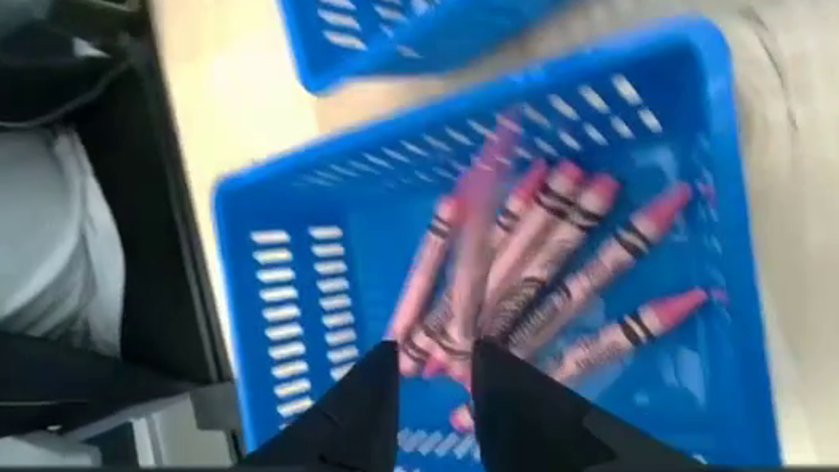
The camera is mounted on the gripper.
<question>To move the pinkish crayon at (565, 239) off the picture by the shortest route, should it be slid right or left?</question>
<answer>Right.</answer>
<question>Which direction, right or left, would you tug the pinkish crayon at (565, 239) to get it farther from the middle of the image?</question>
<answer>Right.</answer>
